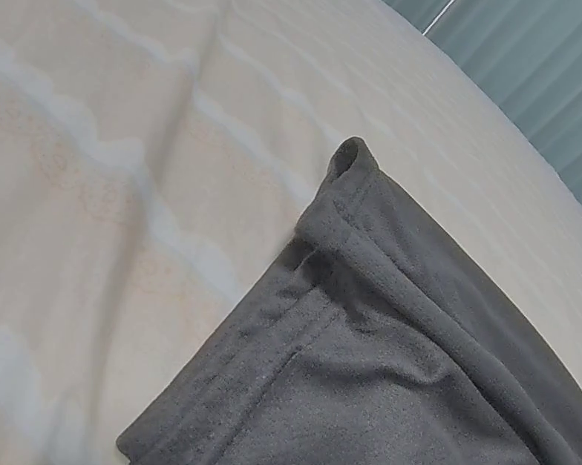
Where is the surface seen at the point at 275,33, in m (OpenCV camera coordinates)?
(-0.011, -0.171, 0.317)

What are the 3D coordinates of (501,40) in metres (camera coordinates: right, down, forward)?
(0.819, -0.766, 1.360)

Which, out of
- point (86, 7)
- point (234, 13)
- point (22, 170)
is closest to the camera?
point (22, 170)

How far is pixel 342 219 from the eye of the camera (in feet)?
0.554

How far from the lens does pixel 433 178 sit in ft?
1.027

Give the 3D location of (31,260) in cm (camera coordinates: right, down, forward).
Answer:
(-7.3, 0.6, 9.5)

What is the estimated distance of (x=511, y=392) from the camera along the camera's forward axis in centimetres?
16.9

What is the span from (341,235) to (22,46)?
0.545 feet

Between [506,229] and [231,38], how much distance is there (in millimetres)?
301

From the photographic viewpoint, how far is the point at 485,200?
1.207 feet

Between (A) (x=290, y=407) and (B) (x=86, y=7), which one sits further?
(B) (x=86, y=7)

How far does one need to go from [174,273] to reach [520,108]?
5.616 feet

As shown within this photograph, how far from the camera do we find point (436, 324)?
165 mm

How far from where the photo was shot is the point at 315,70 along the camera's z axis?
1.017ft

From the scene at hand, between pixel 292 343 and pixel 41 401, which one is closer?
pixel 41 401

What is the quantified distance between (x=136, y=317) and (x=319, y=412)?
0.214ft

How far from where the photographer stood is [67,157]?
0.404ft

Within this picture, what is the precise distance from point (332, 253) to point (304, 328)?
35 millimetres

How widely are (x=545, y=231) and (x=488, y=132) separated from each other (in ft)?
0.769

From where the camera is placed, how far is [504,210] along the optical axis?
15.53 inches

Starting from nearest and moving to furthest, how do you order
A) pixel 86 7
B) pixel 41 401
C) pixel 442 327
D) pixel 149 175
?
pixel 41 401, pixel 149 175, pixel 442 327, pixel 86 7

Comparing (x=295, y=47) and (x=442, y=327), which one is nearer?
(x=442, y=327)

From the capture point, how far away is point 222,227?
147 mm
